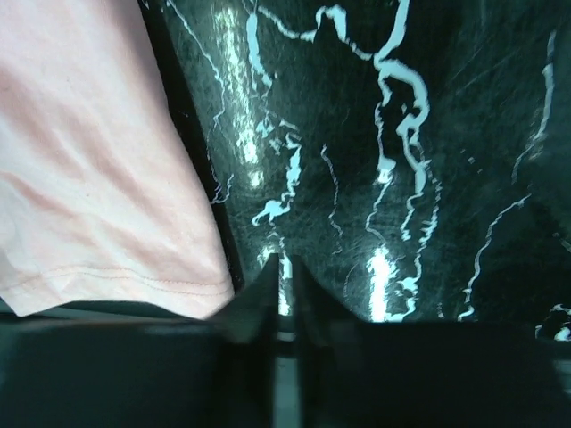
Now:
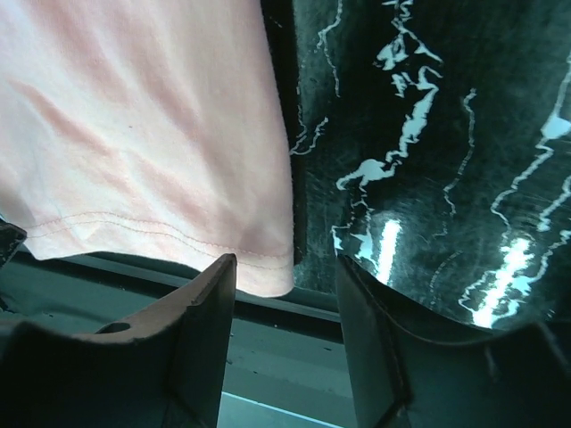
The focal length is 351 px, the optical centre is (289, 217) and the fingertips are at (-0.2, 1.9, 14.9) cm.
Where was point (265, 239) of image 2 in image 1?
[204, 271]
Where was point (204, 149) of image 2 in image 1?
[146, 206]
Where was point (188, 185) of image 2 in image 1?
[139, 235]
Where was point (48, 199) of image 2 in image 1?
[29, 259]
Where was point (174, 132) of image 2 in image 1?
[121, 196]
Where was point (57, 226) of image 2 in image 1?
[37, 281]
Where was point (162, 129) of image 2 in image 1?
[112, 195]
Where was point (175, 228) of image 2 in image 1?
[134, 271]
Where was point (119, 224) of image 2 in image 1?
[89, 273]
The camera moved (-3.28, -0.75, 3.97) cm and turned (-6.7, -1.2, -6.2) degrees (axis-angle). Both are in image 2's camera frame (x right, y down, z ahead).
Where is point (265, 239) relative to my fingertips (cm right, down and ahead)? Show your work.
In image 1: (204, 271)
Lens distortion: small
With the camera's turn undone = (204, 271) rotated by (6.7, 1.2, 6.2) degrees = (209, 221)
Shift in x = 209 - 265 = -56 px
Pixels from centre = 209 - 289 = -80 px
Depth = (focal length * move right - pixels from centre * move ahead) / shift = (351 * (-3.28) - (-80) * 3.97) / (-56) = (-1151.28 - (-317.6)) / (-56) = -833.68 / (-56) = 14.9 cm
Right of the camera = (x - centre x) * depth / focal length = (265 - 289) * 14.9 / 351 = -1.0 cm
Down from the camera = (y - centre y) * depth / focal length = (239 - 217) * 14.9 / 351 = 0.9 cm
Offset = (right, down, depth) - fingertips = (-1.0, 0.9, 14.9) - (-0.2, 1.9, 14.9) = (-0.8, -1.0, 0.0) cm
Between the fingers? maybe
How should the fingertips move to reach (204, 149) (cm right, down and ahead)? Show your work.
In image 1: (146, 206)
Lens distortion: small
With the camera's turn undone = (146, 206) rotated by (6.7, 1.2, 6.2) degrees = (157, 150)
Shift in x = 157 - 204 = -47 px
Pixels from centre = 157 - 289 = -132 px
Depth = (focal length * move right - pixels from centre * move ahead) / shift = (351 * (-3.28) - (-132) * 3.97) / (-47) = (-1151.28 - (-524.04)) / (-47) = -627.24 / (-47) = 13.3 cm
Right of the camera = (x - centre x) * depth / focal length = (204 - 289) * 13.3 / 351 = -3.2 cm
Down from the camera = (y - centre y) * depth / focal length = (149 - 217) * 13.3 / 351 = -2.6 cm
Offset = (right, down, depth) - fingertips = (-3.2, -2.6, 13.3) - (-0.2, 1.9, 14.9) = (-3.0, -4.5, -1.6) cm
Between the fingers? no
